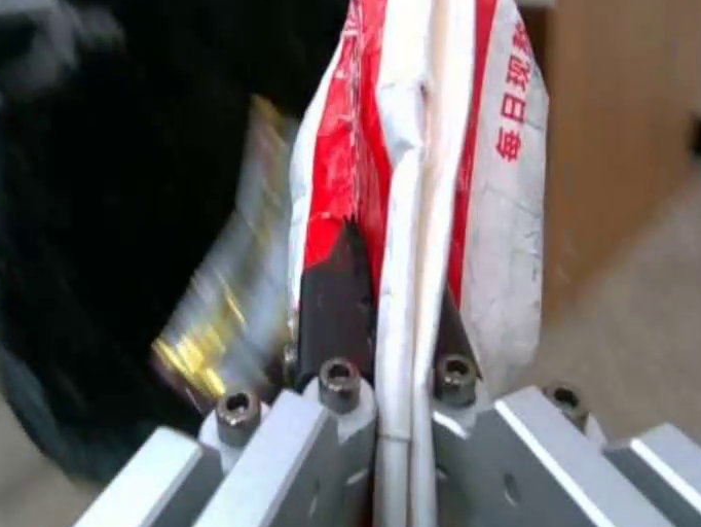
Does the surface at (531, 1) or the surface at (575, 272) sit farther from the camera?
The surface at (575, 272)
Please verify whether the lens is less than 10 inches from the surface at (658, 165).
No
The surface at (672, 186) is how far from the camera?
25.9 inches
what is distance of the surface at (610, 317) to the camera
24.4 inches
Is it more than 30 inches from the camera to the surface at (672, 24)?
No
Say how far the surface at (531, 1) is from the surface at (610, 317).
12.0 inches
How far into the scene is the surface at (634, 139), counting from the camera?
22.6 inches
